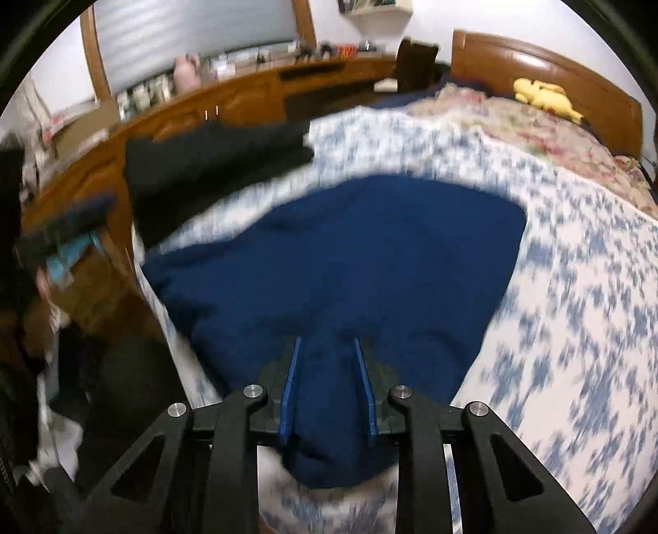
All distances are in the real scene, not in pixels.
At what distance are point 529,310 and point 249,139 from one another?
1.461 feet

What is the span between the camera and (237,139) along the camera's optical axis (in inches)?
14.09

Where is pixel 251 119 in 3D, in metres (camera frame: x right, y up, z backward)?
(-0.333, 0.707, -0.940)

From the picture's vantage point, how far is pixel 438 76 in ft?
3.575

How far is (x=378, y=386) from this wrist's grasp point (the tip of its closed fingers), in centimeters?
5.2

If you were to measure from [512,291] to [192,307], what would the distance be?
0.266m

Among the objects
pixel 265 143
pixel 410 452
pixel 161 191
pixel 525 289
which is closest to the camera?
pixel 410 452

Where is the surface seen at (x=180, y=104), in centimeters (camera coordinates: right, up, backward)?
(-56.3, 67.6, -69.4)

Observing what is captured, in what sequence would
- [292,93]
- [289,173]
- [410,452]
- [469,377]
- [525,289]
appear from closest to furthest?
[410,452]
[469,377]
[525,289]
[289,173]
[292,93]

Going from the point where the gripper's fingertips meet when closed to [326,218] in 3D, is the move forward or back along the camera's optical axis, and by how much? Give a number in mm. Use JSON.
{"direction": "forward", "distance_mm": 101}

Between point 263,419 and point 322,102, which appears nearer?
point 263,419

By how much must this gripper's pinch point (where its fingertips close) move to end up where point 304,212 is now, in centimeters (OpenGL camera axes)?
(-2.3, 10.1, -11.0)

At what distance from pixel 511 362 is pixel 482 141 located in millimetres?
576

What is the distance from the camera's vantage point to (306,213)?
0.775 feet

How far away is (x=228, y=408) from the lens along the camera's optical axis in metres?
0.066

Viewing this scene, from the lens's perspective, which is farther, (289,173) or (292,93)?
(292,93)

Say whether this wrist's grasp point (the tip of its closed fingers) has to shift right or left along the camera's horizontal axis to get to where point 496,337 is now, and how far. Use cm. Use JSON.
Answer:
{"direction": "right", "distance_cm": 13.2}

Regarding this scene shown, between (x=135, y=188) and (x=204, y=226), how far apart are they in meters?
0.130

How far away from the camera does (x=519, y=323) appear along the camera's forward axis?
0.171 meters

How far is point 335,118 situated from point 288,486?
853 millimetres

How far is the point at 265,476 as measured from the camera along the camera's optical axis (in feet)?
0.412

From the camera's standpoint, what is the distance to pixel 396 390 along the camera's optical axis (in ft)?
0.242

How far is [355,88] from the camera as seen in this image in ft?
4.190

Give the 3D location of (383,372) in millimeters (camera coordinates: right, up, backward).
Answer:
(20, -33, -87)

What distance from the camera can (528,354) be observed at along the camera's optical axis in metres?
0.151

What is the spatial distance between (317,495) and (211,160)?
1.299ft

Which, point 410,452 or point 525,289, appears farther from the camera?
point 525,289
